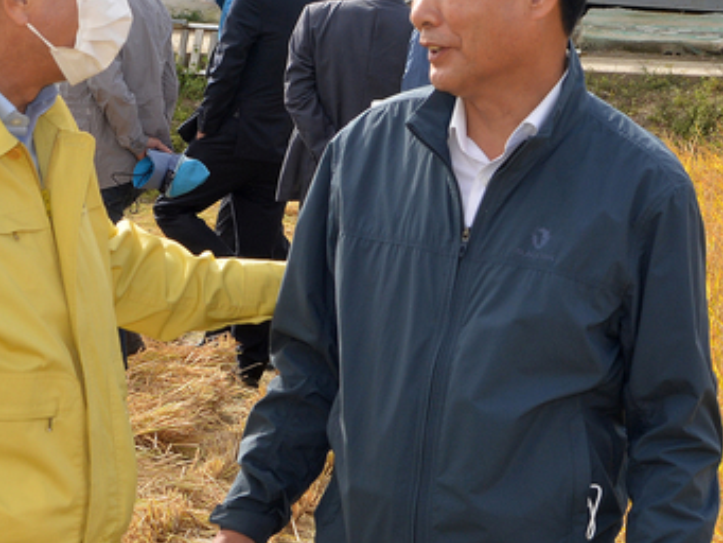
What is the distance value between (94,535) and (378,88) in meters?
4.42

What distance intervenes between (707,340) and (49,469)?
1011 millimetres

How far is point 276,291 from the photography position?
2.91 metres

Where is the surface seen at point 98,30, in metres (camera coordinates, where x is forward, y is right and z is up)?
(2.40, -0.42, 0.39)

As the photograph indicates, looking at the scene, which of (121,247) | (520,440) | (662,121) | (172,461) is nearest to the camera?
(520,440)

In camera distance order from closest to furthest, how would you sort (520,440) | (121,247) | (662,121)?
(520,440), (121,247), (662,121)

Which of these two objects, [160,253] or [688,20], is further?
[688,20]

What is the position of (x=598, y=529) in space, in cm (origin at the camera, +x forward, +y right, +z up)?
(230, 36, -39)

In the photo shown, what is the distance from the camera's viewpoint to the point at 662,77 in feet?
43.6

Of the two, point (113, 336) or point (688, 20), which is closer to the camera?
point (113, 336)

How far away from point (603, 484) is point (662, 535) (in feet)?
0.39

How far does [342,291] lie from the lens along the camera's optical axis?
2.40 meters

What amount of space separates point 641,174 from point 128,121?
429 centimetres

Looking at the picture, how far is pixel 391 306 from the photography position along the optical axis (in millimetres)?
2314

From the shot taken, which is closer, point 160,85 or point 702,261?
point 702,261

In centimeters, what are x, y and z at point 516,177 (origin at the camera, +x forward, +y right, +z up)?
(228, 23, 14)

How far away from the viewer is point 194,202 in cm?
724

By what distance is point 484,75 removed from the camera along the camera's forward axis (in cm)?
236

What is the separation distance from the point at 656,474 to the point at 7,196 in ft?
3.45

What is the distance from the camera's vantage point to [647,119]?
1289cm

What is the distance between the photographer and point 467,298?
225 cm

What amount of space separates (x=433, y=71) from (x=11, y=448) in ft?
2.89

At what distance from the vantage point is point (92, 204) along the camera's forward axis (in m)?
2.49
